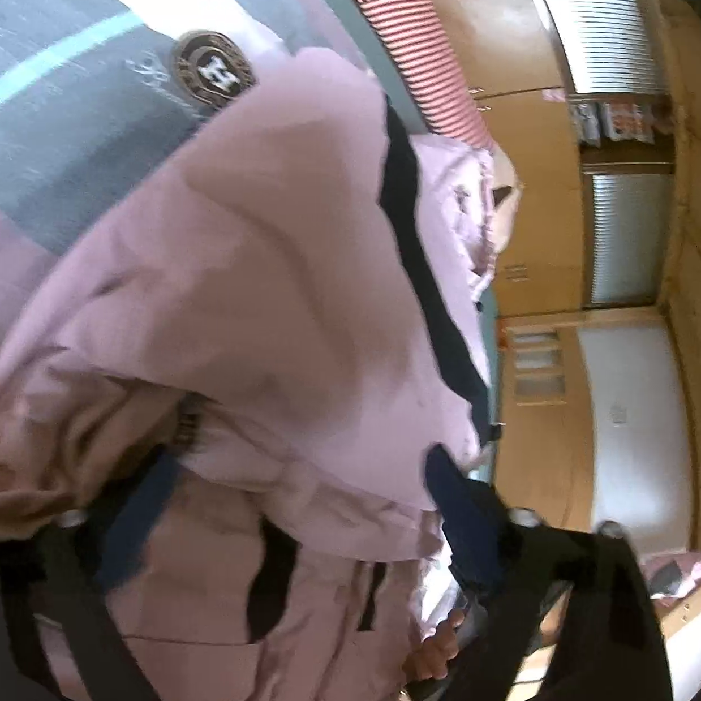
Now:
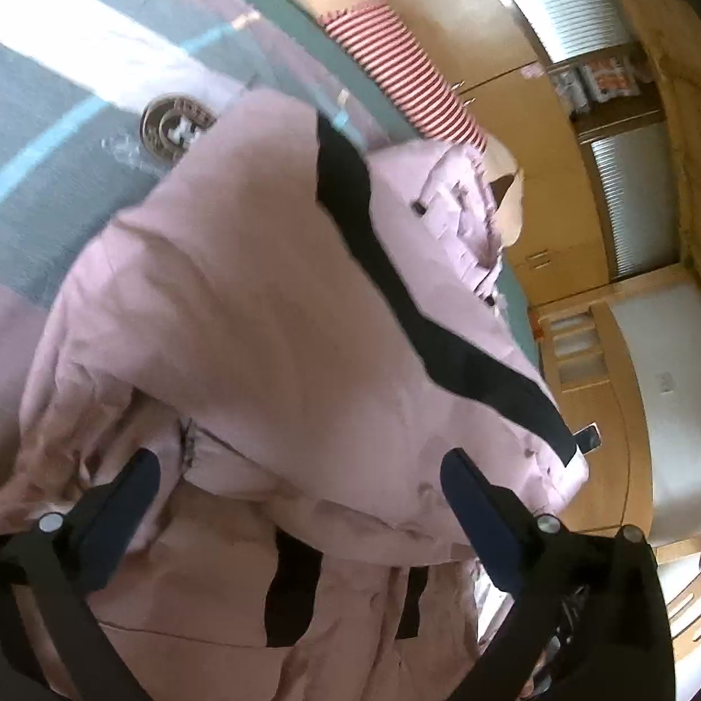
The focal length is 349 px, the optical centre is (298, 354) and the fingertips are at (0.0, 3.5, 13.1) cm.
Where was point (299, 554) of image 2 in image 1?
[280, 545]
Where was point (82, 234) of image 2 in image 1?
[90, 155]
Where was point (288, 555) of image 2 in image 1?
[272, 546]
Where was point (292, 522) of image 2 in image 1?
[283, 513]
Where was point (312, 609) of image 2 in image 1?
[286, 601]
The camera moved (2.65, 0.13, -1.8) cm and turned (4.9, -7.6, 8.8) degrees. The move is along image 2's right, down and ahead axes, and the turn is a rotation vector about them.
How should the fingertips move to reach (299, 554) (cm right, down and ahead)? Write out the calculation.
Match in image 1: (280, 545)
Lens distortion: noticeable, but triangulation still works here
Without the rotation = (280, 545) rotated by (-4.9, 7.6, -8.8) degrees = (360, 584)
Shift in x = 360 - 299 = 61 px
Pixels from centre = 360 - 298 = 62 px
Depth = (focal length × move right - pixels from centre × move ahead) / shift = (349 × 2.65 - 62 × (-1.8)) / 61 = (924.85 - (-111.6)) / 61 = 1036.45 / 61 = 17.0 cm
Right of the camera ≈ 0.1 cm
Down from the camera ≈ 11.1 cm
Offset = (right, down, depth) - fingertips = (0.1, 11.1, 17.0) - (0.0, 3.5, 13.1) = (0.1, 7.6, 3.9) cm
Between the fingers? no
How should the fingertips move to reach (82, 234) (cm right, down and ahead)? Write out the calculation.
Match in image 1: (90, 155)
Lens distortion: too large to triangulate
Depth ≈ 14.5 cm
Right of the camera ≈ -11.0 cm
Down from the camera ≈ -6.1 cm
Offset = (right, down, depth) - fingertips = (-11.0, -6.1, 14.5) - (0.0, 3.5, 13.1) = (-11.0, -9.6, 1.4) cm
Between the fingers? no
